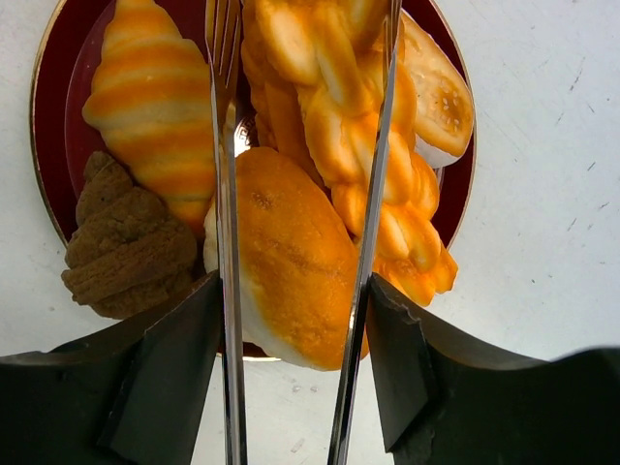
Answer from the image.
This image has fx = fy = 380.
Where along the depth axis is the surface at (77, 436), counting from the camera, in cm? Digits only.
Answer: 6.0
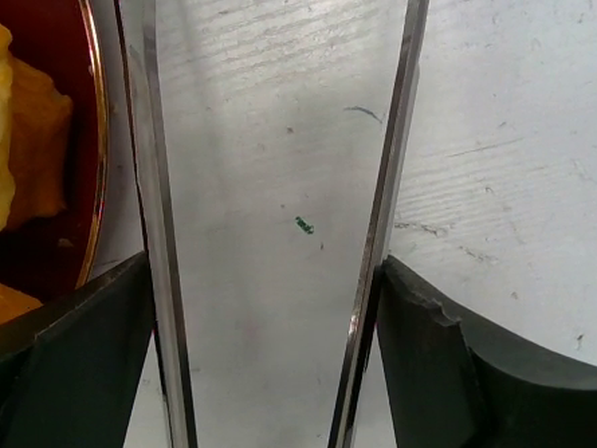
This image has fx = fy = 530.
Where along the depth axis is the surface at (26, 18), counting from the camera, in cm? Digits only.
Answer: 17.1
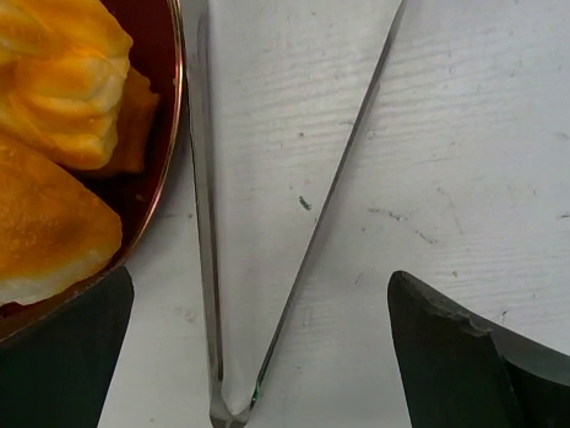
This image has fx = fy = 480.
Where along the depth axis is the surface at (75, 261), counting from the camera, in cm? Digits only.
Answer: 20.0
